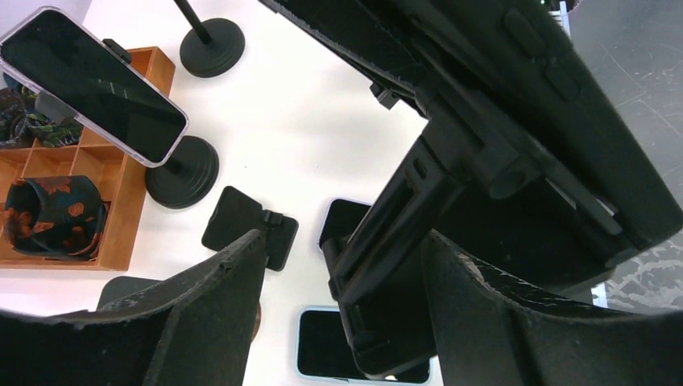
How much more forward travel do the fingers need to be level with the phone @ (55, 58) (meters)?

0.198 m

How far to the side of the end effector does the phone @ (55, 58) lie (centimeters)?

24.5 cm left

